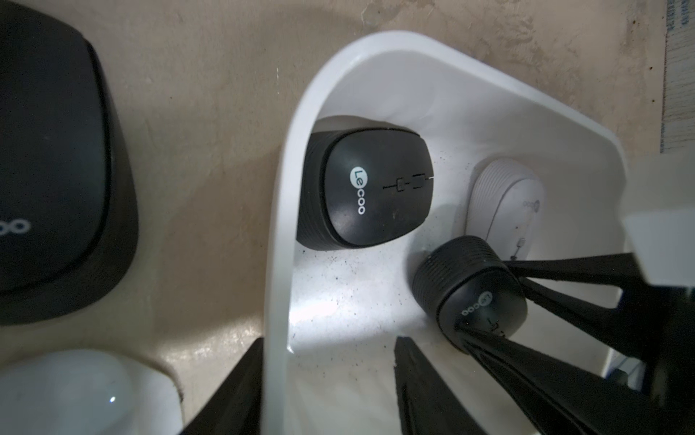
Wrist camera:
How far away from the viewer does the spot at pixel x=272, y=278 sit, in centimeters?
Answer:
6.5 cm or so.
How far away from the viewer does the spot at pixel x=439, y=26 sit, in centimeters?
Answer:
16.5 cm or so.
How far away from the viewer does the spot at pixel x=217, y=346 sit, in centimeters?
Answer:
11.6 cm or so.
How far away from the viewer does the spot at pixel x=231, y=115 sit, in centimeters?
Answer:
11.3 cm or so.
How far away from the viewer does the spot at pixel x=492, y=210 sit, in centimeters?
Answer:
17.5 cm or so.
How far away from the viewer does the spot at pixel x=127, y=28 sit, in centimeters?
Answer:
9.5 cm or so.
